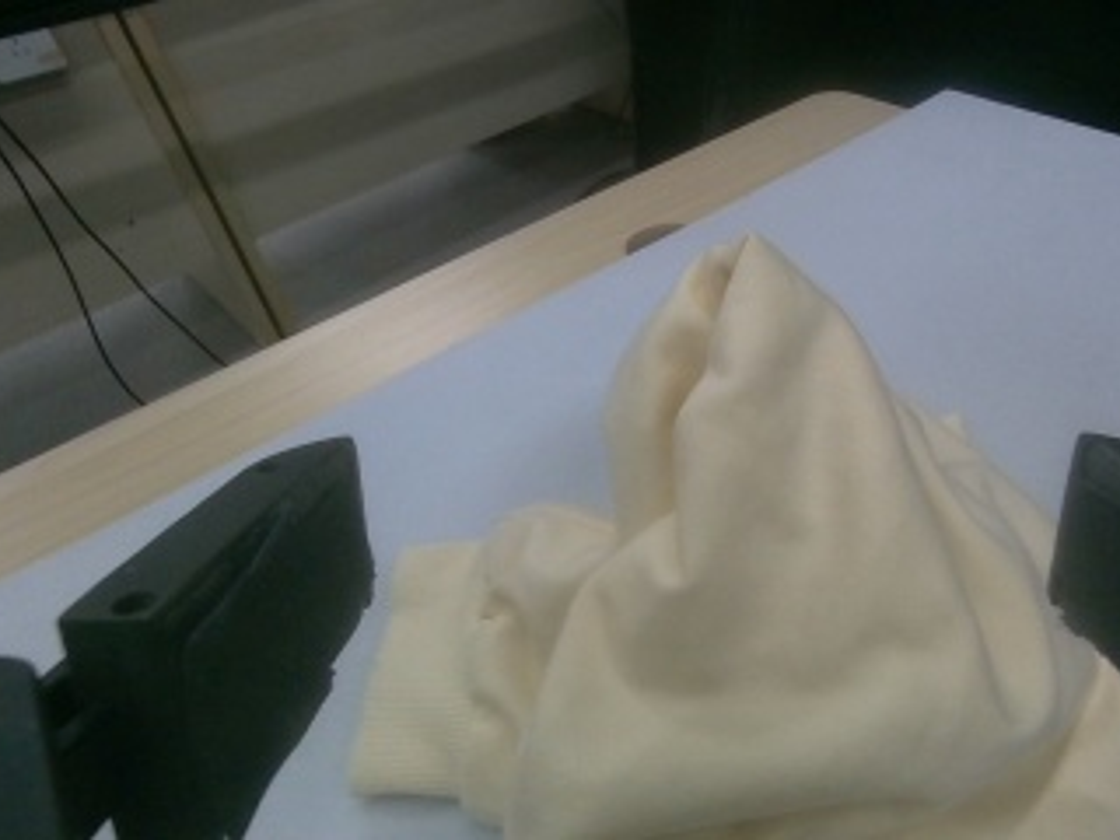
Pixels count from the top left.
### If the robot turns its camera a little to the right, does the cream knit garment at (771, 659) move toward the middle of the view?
yes

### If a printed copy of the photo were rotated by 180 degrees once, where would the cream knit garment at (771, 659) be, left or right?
left

